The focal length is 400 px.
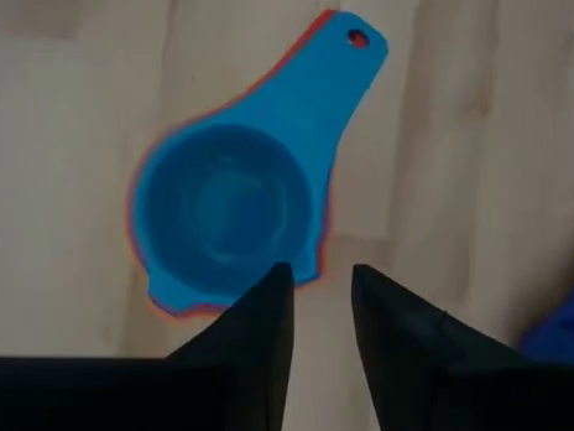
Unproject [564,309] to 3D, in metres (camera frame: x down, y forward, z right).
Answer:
(0.050, 0.209, 0.148)

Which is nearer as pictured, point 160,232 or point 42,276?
point 160,232

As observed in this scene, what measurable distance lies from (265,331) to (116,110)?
185mm

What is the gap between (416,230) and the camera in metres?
0.223

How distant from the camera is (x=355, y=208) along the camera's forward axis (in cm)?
22.1

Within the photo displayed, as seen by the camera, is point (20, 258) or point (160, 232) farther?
point (20, 258)

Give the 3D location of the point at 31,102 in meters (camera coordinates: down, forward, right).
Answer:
(-0.059, 0.210, -0.134)

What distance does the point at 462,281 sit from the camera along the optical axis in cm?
22.5

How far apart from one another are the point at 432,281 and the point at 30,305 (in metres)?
0.217

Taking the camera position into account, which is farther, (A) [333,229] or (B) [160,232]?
(A) [333,229]

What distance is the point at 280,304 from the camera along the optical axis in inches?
3.12

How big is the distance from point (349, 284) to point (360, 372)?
0.050 metres

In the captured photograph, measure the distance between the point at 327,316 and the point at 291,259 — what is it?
7.0 centimetres

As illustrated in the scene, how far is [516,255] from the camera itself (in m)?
0.227

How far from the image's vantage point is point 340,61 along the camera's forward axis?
0.166 meters

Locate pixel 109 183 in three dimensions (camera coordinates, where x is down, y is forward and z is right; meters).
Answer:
(-0.017, 0.213, -0.094)

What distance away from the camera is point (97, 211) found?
0.212 meters

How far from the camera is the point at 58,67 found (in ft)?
0.692

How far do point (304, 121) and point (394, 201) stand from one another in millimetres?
86

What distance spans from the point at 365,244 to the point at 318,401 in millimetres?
91

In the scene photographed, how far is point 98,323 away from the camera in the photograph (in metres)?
0.212
